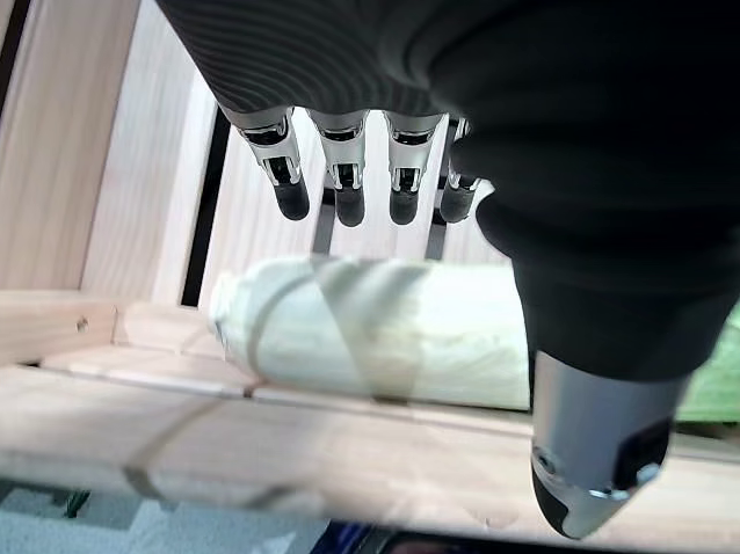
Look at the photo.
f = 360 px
| sensor-to-pixel [182, 73] distance | 24.2cm |
| farther one between pixel [531, 532] and pixel [283, 366] | pixel [283, 366] |
| pixel [421, 472] depth (from camera) | 11.5cm |
| pixel [213, 428] z-depth | 12.1cm |
| depth of pixel [442, 330] | 15.6cm |
| viewer distance to pixel [532, 511] | 10.5cm |
| est. distance pixel [283, 366] to pixel [213, 428] | 3.9cm |
| point-to-point distance pixel [531, 532]–pixel [442, 330] | 7.6cm |
